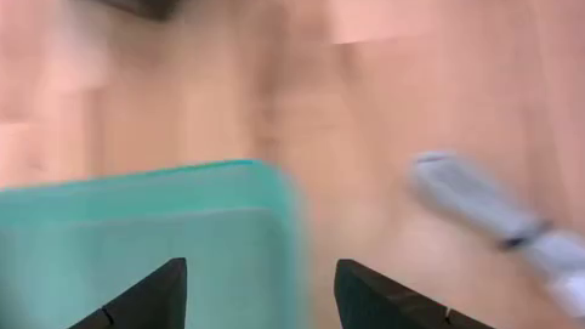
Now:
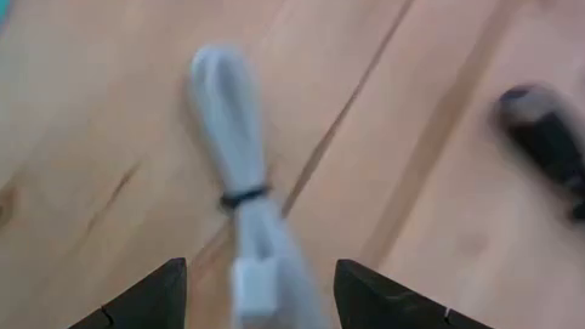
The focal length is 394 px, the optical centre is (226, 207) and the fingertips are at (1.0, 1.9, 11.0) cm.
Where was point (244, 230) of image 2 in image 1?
[551, 252]
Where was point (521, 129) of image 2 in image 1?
out of view
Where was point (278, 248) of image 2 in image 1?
out of view
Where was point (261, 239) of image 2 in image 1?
[578, 258]
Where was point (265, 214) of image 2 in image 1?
[564, 241]
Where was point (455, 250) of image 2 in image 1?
out of view
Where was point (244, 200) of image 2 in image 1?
[535, 237]
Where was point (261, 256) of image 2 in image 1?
out of view
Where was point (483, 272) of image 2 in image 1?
out of view
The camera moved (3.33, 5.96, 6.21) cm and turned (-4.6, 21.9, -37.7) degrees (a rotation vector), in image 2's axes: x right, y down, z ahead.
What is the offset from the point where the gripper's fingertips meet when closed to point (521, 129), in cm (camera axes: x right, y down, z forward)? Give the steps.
In image 1: out of view, so can't triangulate
Estimated depth ≈ 18.2 cm
Right of the camera ≈ 13.8 cm
Down from the camera ≈ -3.7 cm
Offset = (right, down, depth) - fingertips = (13.8, -3.7, 18.2) - (1.0, 1.9, 11.0) = (12.8, -5.6, 7.2) cm
If I closed now, would that point be between the fingertips? no
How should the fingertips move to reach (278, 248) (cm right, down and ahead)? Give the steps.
In image 1: out of view, so can't triangulate
Estimated depth ≈ 15.0 cm
Right of the camera = (x - centre x) × depth / focal length = (278 - 226) × 15.0 / 394 = 2.0 cm
Down from the camera = (y - centre y) × depth / focal length = (248 - 207) × 15.0 / 394 = 1.6 cm
Offset = (right, down, depth) - fingertips = (2.0, 1.6, 15.0) - (1.0, 1.9, 11.0) = (1.0, -0.3, 4.0) cm
If I closed now, would that point be between the fingertips? no
